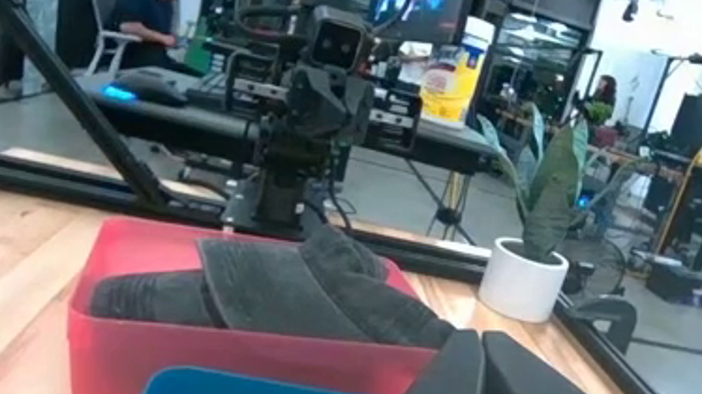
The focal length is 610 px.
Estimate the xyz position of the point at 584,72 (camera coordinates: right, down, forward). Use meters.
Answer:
(1.810, -0.966, 4.606)

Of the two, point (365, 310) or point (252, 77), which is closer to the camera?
point (365, 310)

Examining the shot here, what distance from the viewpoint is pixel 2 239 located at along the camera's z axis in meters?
0.60

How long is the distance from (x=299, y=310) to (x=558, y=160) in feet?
1.26

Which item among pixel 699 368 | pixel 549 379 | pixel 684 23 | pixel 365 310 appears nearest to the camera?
pixel 549 379

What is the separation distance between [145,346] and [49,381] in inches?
3.45

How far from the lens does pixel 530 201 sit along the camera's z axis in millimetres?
688

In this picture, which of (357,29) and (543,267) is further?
(543,267)

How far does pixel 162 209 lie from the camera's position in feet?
2.45

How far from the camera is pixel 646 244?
366.5 cm

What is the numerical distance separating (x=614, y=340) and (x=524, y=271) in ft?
0.54

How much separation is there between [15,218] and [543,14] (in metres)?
4.66

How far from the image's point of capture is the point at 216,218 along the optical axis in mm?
751

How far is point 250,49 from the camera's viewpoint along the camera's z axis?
58.1 cm

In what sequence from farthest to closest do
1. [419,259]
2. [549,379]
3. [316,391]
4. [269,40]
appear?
1. [419,259]
2. [269,40]
3. [316,391]
4. [549,379]

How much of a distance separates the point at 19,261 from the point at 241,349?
0.978 ft

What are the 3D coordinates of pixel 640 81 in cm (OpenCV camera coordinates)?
(223.8, -89.6, 453.4)

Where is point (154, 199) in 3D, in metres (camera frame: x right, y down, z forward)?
(-0.226, 0.005, 0.748)

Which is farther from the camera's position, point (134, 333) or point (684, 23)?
point (684, 23)

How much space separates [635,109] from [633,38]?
0.54m

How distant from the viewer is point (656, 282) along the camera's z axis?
351.8cm

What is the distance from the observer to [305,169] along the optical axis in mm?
733

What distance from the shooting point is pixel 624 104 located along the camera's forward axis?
461.7 cm
